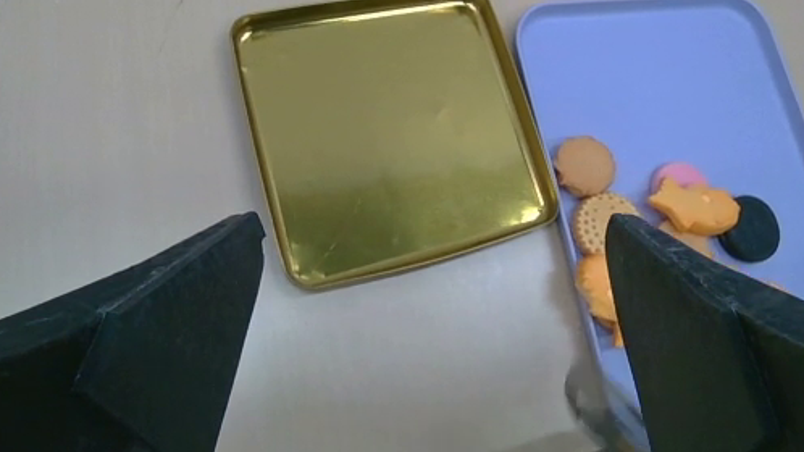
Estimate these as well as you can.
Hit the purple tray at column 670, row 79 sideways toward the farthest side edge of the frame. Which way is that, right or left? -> left
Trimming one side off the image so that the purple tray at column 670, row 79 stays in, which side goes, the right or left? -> left
